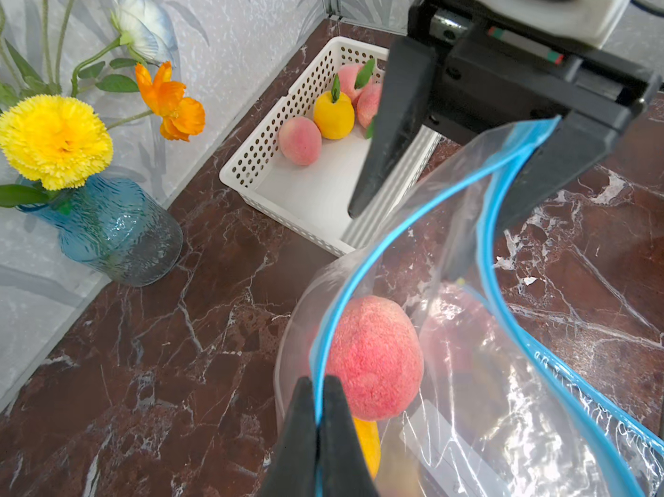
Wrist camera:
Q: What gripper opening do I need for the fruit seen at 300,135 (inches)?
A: 2.8
